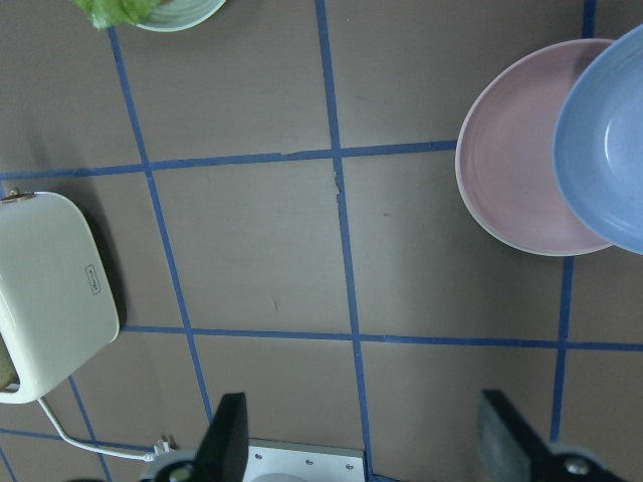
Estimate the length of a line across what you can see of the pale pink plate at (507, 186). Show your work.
Actual size ≈ 19.0 cm
Opposite edges: (532, 252), (533, 53)
Apparent size = √((533 - 532)² + (252 - 53)²) = 199 px
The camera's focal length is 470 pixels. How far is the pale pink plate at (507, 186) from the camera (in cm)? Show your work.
Distance from the camera = focal length × actual size / apparent size = 470 × 19.0 / 199 = 44.9 cm
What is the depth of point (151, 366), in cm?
70.4
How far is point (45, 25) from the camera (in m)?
0.54
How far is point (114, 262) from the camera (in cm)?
64.5
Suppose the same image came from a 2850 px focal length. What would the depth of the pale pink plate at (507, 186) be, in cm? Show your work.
Distance from the camera = focal length × actual size / apparent size = 2850 × 19.0 / 199 = 272.1 cm
